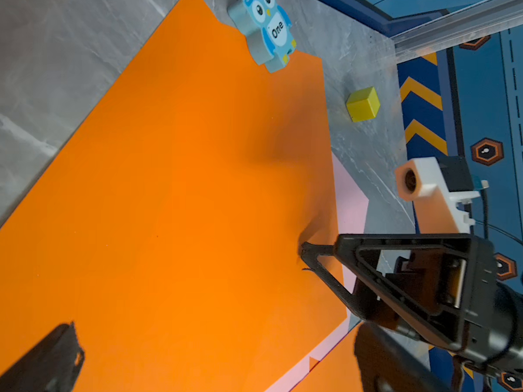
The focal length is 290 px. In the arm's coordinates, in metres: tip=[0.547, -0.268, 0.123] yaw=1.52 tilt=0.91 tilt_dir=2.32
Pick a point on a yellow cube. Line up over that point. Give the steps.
Yellow cube: pixel (362, 103)
Spot straight below the gripper: (103, 286)
Offset right in the picture ~ 0.316 m
Offset up in the picture ~ 0.173 m
Picture right, in the arm's axes = (cos(yaw), sin(yaw)) = (cos(1.52), sin(1.52)) = (0.051, 0.999)
Picture up, in the arm's axes = (-sin(yaw), cos(yaw)) = (-0.999, 0.051)
Move = offset right * picture right + offset up * picture up = 0.316 * (0.051, 0.999) + 0.173 * (-0.999, 0.051) = (-0.157, 0.325) m
New position = tip + move = (0.547, -0.268) + (-0.157, 0.325) = (0.390, 0.057) m
Length of the move = sqrt((-0.157)**2 + 0.325**2) = 0.361 m
Lined up before the move (within 0.02 m)? 0.361 >= 0.02, so no
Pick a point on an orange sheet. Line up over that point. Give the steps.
Orange sheet: pixel (145, 246)
Spot straight below the gripper: (103, 286)
Offset right in the picture ~ 0.026 m
Offset up in the picture ~ 0.019 m
Picture right, in the arm's axes = (cos(yaw), sin(yaw)) = (cos(1.52), sin(1.52)) = (0.051, 0.999)
Picture up, in the arm's axes = (-sin(yaw), cos(yaw)) = (-0.999, 0.051)
Move = offset right * picture right + offset up * picture up = 0.026 * (0.051, 0.999) + 0.019 * (-0.999, 0.051) = (-0.018, 0.027) m
New position = tip + move = (0.547, -0.268) + (-0.018, 0.027) = (0.529, -0.241) m
Length of the move = sqrt((-0.018)**2 + 0.027**2) = 0.032 m
Lined up before the move (within 0.02 m)? 0.032 >= 0.02, so no
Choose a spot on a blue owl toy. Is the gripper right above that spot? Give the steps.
Blue owl toy: pixel (261, 19)
Spot straight below the gripper: (103, 286)
Offset right in the picture ~ 0.118 m
Offset up in the picture ~ 0.196 m
Picture right, in the arm's axes = (cos(yaw), sin(yaw)) = (cos(1.52), sin(1.52)) = (0.051, 0.999)
Picture up, in the arm's axes = (-sin(yaw), cos(yaw)) = (-0.999, 0.051)
Move = offset right * picture right + offset up * picture up = 0.118 * (0.051, 0.999) + 0.196 * (-0.999, 0.051) = (-0.190, 0.128) m
New position = tip + move = (0.547, -0.268) + (-0.190, 0.128) = (0.357, -0.140) m
Length of the move = sqrt((-0.190)**2 + 0.128**2) = 0.229 m
Lined up (within 0.02 m)? 0.229 >= 0.02, so no
